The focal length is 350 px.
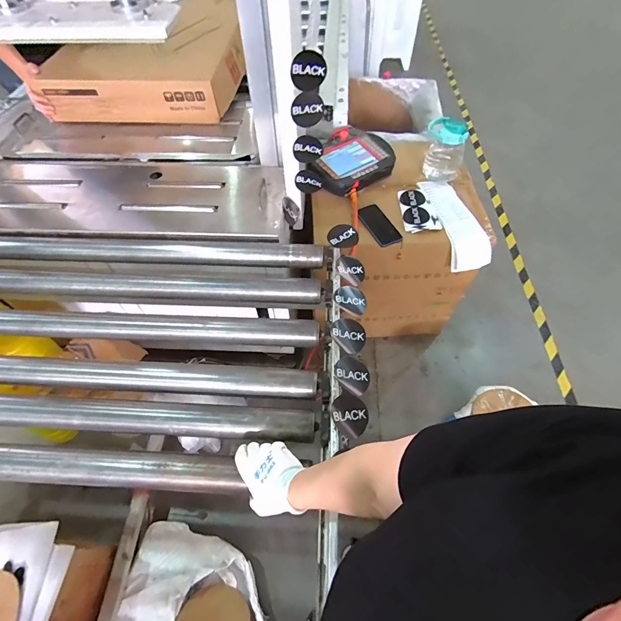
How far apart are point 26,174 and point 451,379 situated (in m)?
1.65

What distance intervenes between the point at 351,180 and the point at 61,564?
125.6 cm

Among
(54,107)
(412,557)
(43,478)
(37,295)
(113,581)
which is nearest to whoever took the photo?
(412,557)

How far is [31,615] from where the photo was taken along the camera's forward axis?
2.514 feet

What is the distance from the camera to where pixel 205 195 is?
101.6 cm

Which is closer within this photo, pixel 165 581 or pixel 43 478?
pixel 43 478

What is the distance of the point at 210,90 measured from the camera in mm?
1071

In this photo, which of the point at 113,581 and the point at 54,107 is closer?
the point at 113,581

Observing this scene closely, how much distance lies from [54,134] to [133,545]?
1.37 metres

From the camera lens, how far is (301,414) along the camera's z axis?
0.64m

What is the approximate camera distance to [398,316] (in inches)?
53.65

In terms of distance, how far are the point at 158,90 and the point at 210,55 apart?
0.23 metres

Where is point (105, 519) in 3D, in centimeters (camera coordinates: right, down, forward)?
(-74.4, 75.7, 126.9)

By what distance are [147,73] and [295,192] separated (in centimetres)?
70.1

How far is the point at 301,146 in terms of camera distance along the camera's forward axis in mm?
865

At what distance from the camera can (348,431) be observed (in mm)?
598

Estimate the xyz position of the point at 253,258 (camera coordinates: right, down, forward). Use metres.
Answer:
(-0.140, -0.128, 0.864)

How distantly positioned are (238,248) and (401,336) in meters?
0.89

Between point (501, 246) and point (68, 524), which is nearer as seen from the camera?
point (68, 524)

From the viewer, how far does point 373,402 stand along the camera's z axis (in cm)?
133.0

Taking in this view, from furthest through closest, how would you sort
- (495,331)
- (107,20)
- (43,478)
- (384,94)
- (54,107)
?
(384,94), (495,331), (54,107), (107,20), (43,478)

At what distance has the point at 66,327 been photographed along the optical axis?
743 millimetres

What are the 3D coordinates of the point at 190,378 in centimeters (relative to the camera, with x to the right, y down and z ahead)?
(-23.4, 13.3, 68.2)
